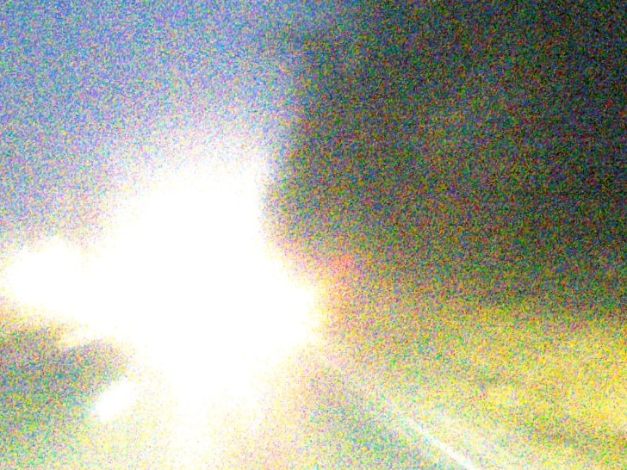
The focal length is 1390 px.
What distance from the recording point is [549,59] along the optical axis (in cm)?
2668

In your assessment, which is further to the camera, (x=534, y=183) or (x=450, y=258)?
(x=450, y=258)

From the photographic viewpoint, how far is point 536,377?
1790 cm

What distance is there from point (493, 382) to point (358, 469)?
7.26 metres

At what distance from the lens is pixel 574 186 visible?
28.7m

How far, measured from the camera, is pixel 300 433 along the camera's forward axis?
45.1ft

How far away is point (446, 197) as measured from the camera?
4427 cm

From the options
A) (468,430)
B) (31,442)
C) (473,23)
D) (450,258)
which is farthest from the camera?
(450,258)

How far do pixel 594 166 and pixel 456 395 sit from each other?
41.0 feet

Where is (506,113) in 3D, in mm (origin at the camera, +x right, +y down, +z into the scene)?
(4722, -2835, 34394)

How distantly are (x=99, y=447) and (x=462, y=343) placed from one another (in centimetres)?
1215

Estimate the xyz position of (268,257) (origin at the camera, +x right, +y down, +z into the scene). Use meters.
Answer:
(-0.98, 0.46, 29.64)

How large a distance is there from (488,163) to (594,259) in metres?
11.8

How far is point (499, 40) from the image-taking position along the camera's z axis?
104 feet

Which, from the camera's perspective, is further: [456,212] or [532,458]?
[456,212]

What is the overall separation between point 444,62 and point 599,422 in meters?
21.8

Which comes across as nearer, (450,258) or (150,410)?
(150,410)

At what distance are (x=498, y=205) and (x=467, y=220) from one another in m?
3.60

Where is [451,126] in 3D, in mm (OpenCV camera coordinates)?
(3947, -2968, 40076)

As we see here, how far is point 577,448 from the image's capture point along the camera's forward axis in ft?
36.0

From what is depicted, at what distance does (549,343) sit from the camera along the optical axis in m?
19.6

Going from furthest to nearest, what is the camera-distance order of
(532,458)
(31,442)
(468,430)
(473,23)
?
(473,23) → (468,430) → (31,442) → (532,458)

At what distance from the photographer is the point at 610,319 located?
1979 cm
